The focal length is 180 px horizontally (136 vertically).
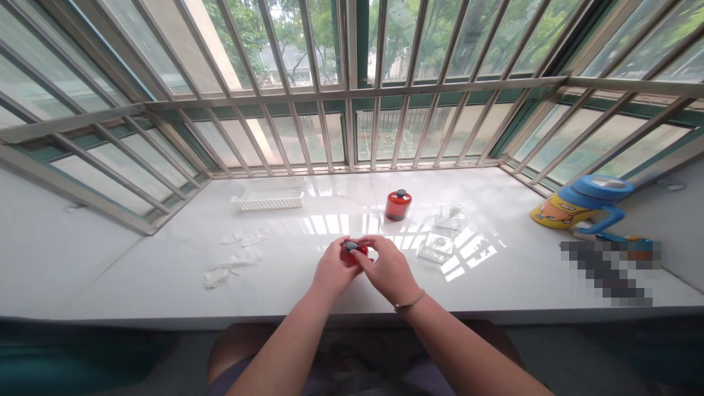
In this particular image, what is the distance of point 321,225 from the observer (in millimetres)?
1305

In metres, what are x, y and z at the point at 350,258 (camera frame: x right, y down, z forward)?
(-0.004, 0.184, 0.439)

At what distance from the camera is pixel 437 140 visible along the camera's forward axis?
20.844 ft

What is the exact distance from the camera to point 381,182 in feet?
3.08

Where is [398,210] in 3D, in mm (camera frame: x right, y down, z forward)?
(147, 52, 594)

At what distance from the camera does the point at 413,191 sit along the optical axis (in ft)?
3.41

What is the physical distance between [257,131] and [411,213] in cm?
197.7

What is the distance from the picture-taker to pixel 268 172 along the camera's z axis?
85.4cm

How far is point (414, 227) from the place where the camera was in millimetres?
1405

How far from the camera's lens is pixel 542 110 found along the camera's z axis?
0.68 meters

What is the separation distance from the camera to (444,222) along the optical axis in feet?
2.07

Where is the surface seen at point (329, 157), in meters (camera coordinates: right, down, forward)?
(-0.099, -0.236, 0.804)

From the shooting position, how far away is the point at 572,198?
524 millimetres
